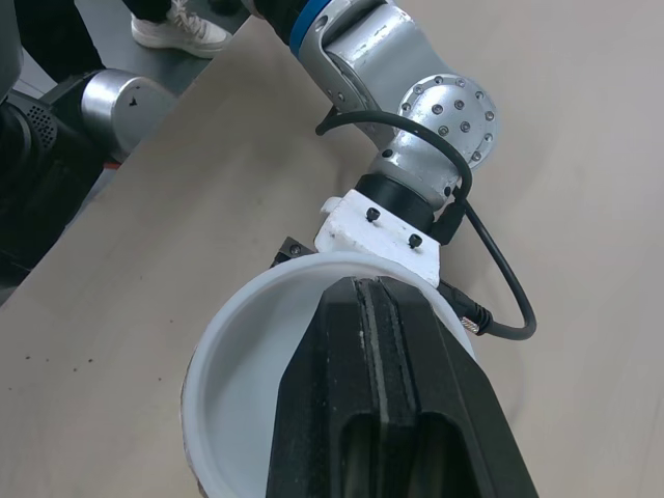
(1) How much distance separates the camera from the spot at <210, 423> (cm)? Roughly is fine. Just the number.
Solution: 8
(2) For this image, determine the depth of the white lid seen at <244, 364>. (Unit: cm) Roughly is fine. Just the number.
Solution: 9
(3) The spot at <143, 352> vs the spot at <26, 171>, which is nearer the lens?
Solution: spot at <143, 352>
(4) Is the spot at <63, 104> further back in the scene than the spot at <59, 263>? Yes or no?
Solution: yes
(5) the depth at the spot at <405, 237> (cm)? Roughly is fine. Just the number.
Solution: 17
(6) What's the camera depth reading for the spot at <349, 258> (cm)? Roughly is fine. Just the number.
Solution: 9
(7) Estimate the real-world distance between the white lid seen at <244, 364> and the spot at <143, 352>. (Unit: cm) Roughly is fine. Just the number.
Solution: 17
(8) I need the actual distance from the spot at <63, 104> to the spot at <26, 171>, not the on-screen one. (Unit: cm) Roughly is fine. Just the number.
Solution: 9
